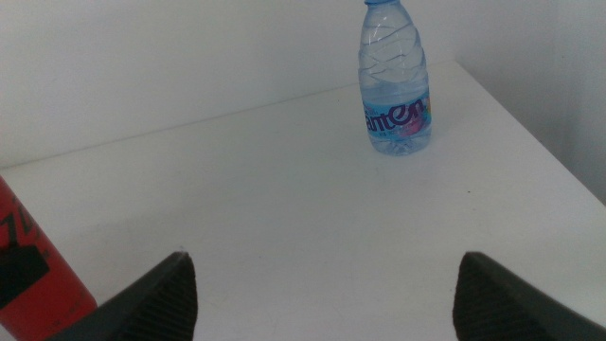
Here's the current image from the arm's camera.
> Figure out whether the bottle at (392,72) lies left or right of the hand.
For the bottle at (392,72), it's right.
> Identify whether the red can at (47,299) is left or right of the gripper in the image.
Left, as far as I can tell.
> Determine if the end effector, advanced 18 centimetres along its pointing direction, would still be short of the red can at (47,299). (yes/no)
No
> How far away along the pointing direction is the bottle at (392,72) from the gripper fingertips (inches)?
I'd say 11.8 inches.
